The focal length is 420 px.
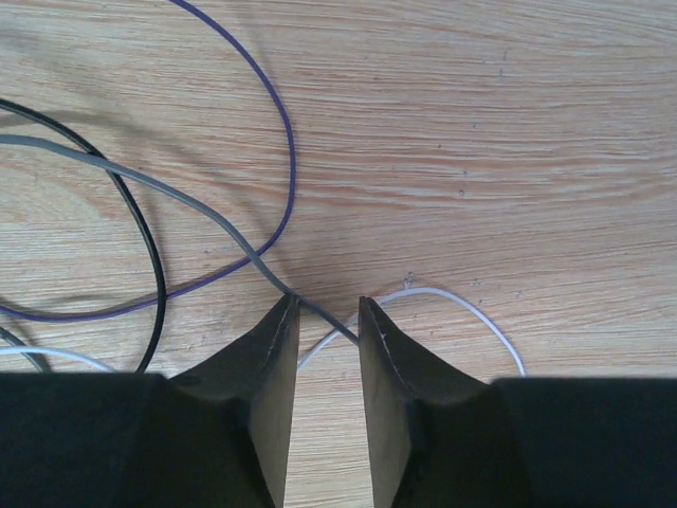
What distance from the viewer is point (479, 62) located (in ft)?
0.47

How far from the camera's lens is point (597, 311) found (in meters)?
0.18

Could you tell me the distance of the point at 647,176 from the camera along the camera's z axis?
16.7 centimetres

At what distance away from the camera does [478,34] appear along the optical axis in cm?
14.0

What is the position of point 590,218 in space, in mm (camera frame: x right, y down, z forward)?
(99, -15, 167)

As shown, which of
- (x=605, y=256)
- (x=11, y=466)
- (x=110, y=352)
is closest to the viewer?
(x=11, y=466)

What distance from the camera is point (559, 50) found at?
0.15 metres

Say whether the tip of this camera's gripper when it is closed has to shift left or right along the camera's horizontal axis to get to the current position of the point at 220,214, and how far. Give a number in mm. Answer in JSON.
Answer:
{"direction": "left", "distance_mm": 37}

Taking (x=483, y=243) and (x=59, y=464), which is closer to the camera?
(x=59, y=464)

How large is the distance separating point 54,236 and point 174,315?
4.6 centimetres

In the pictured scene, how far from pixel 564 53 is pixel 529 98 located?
0.02m

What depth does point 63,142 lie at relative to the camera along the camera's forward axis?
126 mm

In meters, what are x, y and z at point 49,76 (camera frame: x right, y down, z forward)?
(-0.089, -0.053, 0.121)

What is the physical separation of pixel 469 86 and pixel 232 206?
92 millimetres

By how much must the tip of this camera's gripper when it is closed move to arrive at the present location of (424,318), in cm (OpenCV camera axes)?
(3.7, 0.6, 1.6)

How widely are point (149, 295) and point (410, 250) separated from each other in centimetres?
9.5

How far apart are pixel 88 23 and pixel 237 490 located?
13.2 centimetres

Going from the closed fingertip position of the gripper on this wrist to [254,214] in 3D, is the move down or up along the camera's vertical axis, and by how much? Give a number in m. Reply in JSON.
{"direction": "up", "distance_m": 0.032}

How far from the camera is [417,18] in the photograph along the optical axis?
5.34 inches

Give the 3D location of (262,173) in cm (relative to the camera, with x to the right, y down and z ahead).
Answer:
(-2.8, -2.8, 13.9)

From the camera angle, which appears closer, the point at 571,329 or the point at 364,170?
the point at 364,170

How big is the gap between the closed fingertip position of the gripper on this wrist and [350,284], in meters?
0.01

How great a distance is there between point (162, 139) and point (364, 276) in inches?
3.28

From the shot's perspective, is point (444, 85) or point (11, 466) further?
point (444, 85)

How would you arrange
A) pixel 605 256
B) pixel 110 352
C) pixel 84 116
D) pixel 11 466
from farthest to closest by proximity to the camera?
1. pixel 605 256
2. pixel 110 352
3. pixel 84 116
4. pixel 11 466

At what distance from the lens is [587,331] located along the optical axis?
0.18 m

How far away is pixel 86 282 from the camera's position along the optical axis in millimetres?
138
